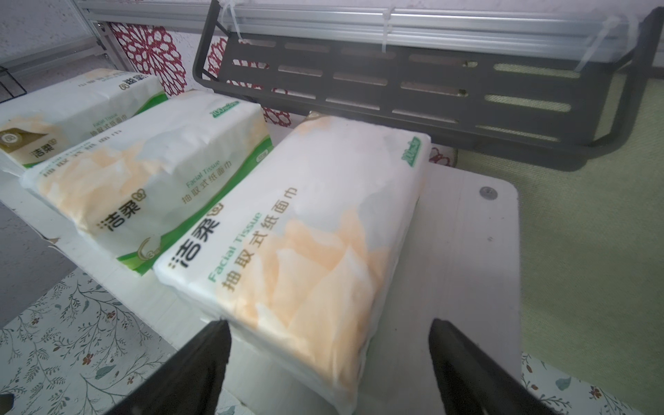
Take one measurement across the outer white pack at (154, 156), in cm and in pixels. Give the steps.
Physical size ≈ 12.7 cm
Edges: (77, 229), (220, 95)
Size in the image = √((220 − 77)² + (229 − 95)²) = 196 px
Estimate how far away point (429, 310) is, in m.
0.130
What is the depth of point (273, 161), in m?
0.130
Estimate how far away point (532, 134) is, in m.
0.233
